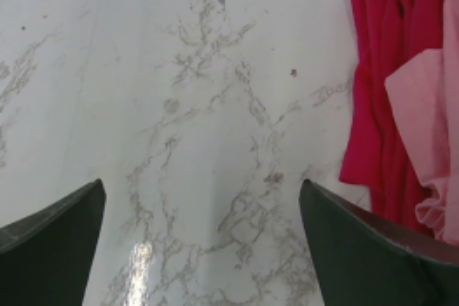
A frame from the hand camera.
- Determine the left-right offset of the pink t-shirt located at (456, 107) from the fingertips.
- 12.4 cm right, more or less.
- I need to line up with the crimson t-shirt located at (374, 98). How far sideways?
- Close to 11.3 cm right.
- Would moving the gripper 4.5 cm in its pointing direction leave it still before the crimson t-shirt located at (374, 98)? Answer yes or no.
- Yes.
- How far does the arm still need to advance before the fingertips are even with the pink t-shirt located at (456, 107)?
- Approx. 4.0 cm.
